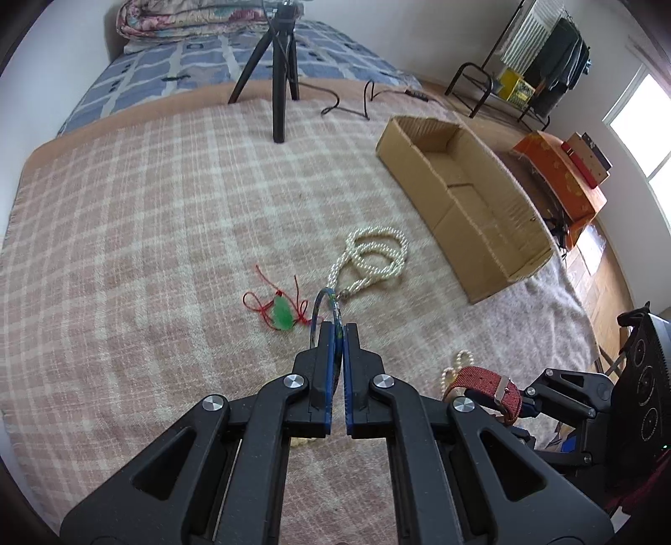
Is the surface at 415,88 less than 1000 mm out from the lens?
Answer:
Yes
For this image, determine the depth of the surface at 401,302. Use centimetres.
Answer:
It's 24.8 cm away.
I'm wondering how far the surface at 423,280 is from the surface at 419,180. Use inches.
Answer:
roughly 4.7 in
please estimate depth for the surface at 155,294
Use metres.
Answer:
The depth is 0.186 m.
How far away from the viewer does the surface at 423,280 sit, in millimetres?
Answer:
265 mm from the camera.
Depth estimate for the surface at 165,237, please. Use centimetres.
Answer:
Its depth is about 21.3 cm.
